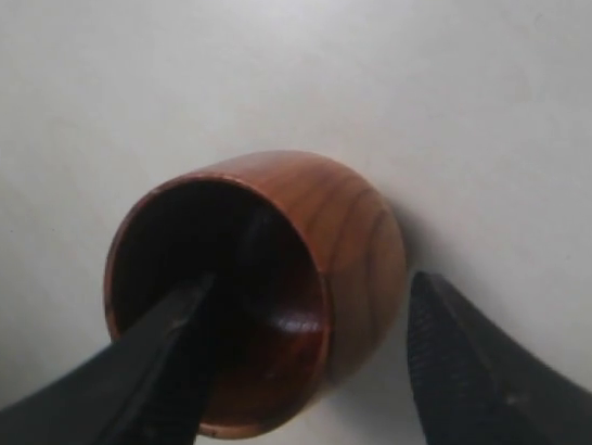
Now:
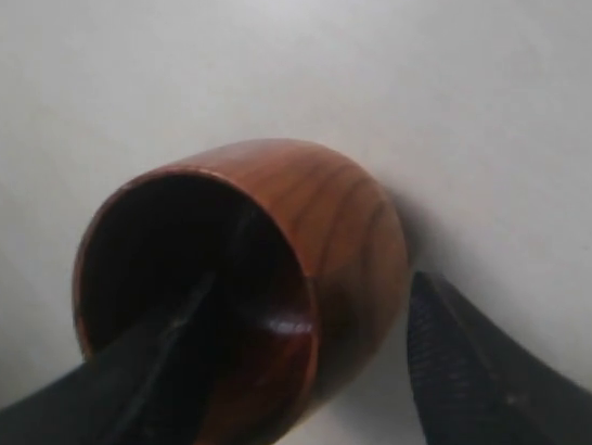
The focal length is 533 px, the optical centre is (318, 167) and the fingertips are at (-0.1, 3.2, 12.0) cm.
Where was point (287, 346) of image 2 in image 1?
[294, 343]
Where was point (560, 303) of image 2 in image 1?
[545, 307]
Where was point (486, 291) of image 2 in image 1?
[478, 296]
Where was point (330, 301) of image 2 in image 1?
[339, 298]
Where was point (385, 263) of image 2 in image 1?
[386, 267]
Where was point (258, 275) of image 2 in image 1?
[266, 278]
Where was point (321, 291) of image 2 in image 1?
[332, 285]
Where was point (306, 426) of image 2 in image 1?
[306, 418]
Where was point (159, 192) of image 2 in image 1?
[185, 197]
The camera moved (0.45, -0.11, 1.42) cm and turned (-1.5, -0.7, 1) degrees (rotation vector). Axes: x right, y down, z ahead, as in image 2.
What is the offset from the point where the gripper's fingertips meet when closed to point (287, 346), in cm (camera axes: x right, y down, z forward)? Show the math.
Same point in image 1: (294, 343)
Lens distortion: small
Without the rotation = (294, 343) rotated by (1.5, 0.7, -1) degrees = (304, 328)
Disparity in y = 328 - 346 = -18 px
Pixels from centre = 328 - 167 = 161 px
Depth = (focal length · move down - pixels from centre · move ahead) / disparity = (533 · (-0.11) - 161 · 1.42) / (-18) = (-58.63 - 228.62) / (-18) = -287.25 / (-18) = 16.0 cm
Right of the camera = (x - centre x) · depth / focal length = (287 - 318) · 16.0 / 533 = -0.9 cm
Down from the camera = (y - centre y) · depth / focal length = (346 - 167) · 16.0 / 533 = 5.4 cm
Offset = (right, down, depth) - fingertips = (-0.9, 5.4, 16.0) - (-0.1, 3.2, 12.0) = (-0.8, 2.2, 4.0) cm
Is that point where the fingertips would close? no
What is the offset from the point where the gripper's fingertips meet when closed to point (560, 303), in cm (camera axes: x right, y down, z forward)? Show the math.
Same point in image 1: (545, 307)
Lens distortion: small
Without the rotation = (545, 307) rotated by (1.5, 0.7, -1) degrees = (554, 289)
Disparity in y = 289 - 303 = -14 px
Pixels from centre = 289 - 167 = 122 px
Depth = (focal length · move down - pixels from centre · move ahead) / disparity = (533 · (-0.11) - 122 · 1.42) / (-14) = (-58.63 - 173.24) / (-14) = -231.87 / (-14) = 16.6 cm
Right of the camera = (x - centre x) · depth / focal length = (560 - 318) · 16.6 / 533 = 7.5 cm
Down from the camera = (y - centre y) · depth / focal length = (303 - 167) · 16.6 / 533 = 4.2 cm
Offset = (right, down, depth) - fingertips = (7.5, 4.2, 16.6) - (-0.1, 3.2, 12.0) = (7.6, 1.0, 4.6) cm
Is that point where the fingertips would close? no
